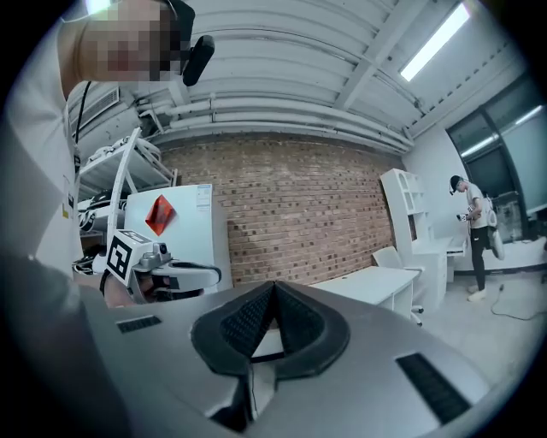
What's the z-distance of pixel (332,111) from the camera? Write numbers in words.

one hundred eighteen centimetres

What's the z-distance of pixel (361,225) from the camera? Write numbers in words.

one hundred forty-two centimetres

What's the z-distance of pixel (337,266) from the camera? Write numbers in words.

one hundred twenty-six centimetres

What's the z-distance of pixel (243,120) from the camera? Write numbers in words.

one hundred twenty-three centimetres

What's the z-distance of pixel (269,138) from the camera? Write numbers in words.

one hundred forty-five centimetres

What's the z-distance of pixel (379,179) from the camera? Write numbers in words.

one hundred sixty-six centimetres

Give me the range from the camera to pixel (295,242). Write numbers in words.

one hundred twenty-three centimetres

Please determine how far apart pixel (337,266) and pixel (361,225) are. Write numbers in words.

sixty-one centimetres

